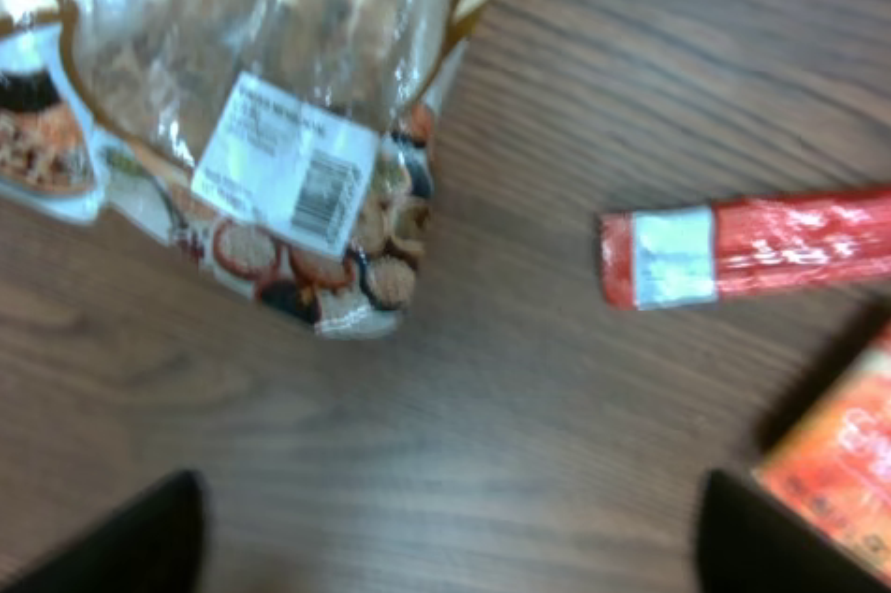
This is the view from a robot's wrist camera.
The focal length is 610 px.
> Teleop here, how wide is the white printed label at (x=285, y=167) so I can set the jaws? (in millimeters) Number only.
48
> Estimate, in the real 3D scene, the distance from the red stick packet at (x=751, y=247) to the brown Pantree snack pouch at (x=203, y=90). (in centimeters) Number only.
17.3
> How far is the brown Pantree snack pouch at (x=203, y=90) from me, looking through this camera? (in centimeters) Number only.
17.6
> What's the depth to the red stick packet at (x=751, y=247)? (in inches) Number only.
7.5
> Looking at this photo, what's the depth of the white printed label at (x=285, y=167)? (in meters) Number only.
0.175
